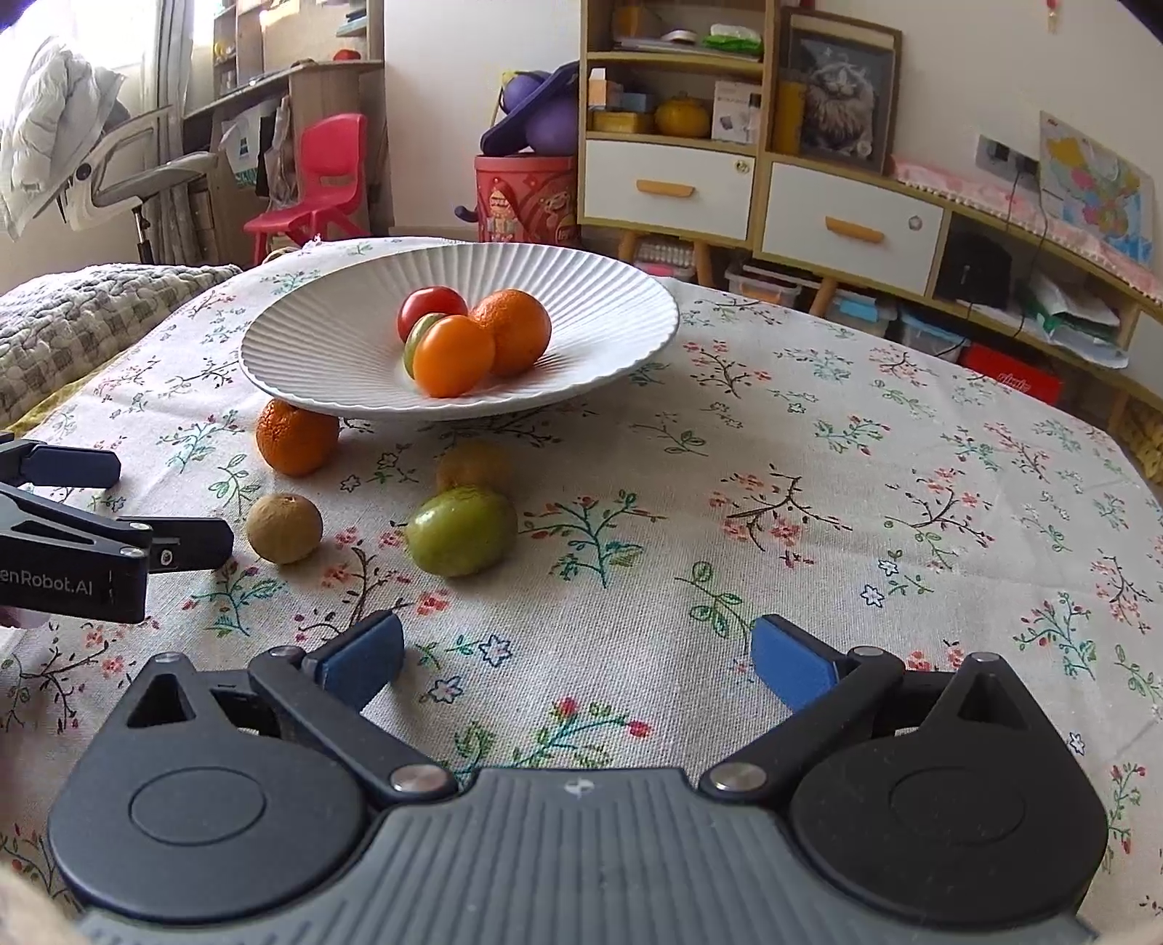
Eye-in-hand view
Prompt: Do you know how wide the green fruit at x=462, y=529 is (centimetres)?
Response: About 3.5 cm.

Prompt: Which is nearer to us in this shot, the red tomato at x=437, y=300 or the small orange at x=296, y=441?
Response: The small orange.

